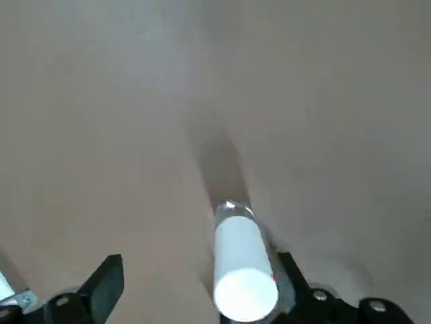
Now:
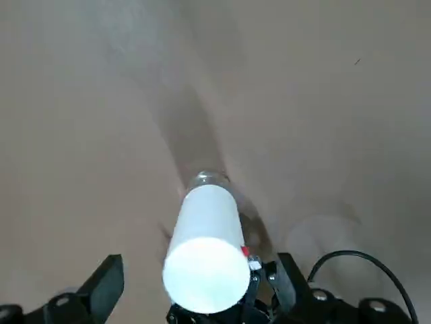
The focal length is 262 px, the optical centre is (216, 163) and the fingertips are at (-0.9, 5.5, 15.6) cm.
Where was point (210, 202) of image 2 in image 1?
[242, 234]
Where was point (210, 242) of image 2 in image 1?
[250, 272]
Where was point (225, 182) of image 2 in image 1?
[251, 213]
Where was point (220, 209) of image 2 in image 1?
[253, 242]
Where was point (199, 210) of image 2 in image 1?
[237, 243]
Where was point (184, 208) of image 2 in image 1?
[222, 239]
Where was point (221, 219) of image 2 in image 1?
[255, 252]
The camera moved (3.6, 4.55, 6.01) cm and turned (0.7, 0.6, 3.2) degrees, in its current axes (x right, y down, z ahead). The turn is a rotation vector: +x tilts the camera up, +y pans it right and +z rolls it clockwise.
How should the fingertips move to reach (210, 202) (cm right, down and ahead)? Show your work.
Same point in image 1: (242, 234)
Lens distortion: small
Corrected for the turn = (242, 234) rotated by (-0.7, -0.6, -3.2) degrees = (243, 236)
Parallax in y = 236 - 202 = 34 px
Pixels from centre = 236 - 163 = 73 px
Depth = (focal length × move down - pixels from centre × move ahead) / parallax = (262 × 4.55 - 73 × 6.01) / 34 = (1192.1 - 438.73) / 34 = 753.37 / 34 = 22.2 cm
Right of the camera = (x - centre x) × depth / focal length = (210 - 216) × 22.2 / 262 = -0.5 cm
Down from the camera = (y - centre y) × depth / focal length = (202 - 163) × 22.2 / 262 = 3.3 cm
From the fingertips = (right, down, depth) - fingertips = (-0.5, 3.3, 22.2) - (-0.9, 5.5, 15.6) = (0.4, -2.2, 6.6) cm
Between the fingers? no
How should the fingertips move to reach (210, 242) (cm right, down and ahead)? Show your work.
Same point in image 1: (250, 272)
Lens distortion: small
Corrected for the turn = (250, 272) rotated by (-0.7, -0.6, -3.2) degrees = (254, 274)
Parallax in x = 254 - 210 = 44 px
Pixels from centre = 254 - 216 = 38 px
Depth = (focal length × move right - pixels from centre × move ahead) / parallax = (262 × 3.6 - 38 × 6.01) / 44 = (943.2 - 228.38) / 44 = 714.82 / 44 = 16.2 cm
Right of the camera = (x - centre x) × depth / focal length = (210 - 216) × 16.2 / 262 = -0.4 cm
Down from the camera = (y - centre y) × depth / focal length = (242 - 163) × 16.2 / 262 = 4.9 cm
From the fingertips = (right, down, depth) - fingertips = (-0.4, 4.9, 16.2) - (-0.9, 5.5, 15.6) = (0.5, -0.6, 0.6) cm
Between the fingers? maybe
